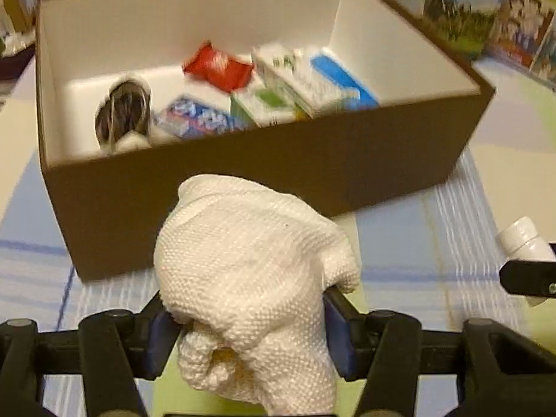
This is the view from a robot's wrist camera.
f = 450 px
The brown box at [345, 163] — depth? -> 31.8 centimeters
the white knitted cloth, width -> 4.8 centimeters
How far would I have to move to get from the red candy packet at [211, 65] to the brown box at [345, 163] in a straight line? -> 21.1 centimeters
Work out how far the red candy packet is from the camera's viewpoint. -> 46.0 centimeters
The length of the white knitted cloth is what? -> 7.4 centimeters
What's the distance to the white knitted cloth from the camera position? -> 12.4 centimeters
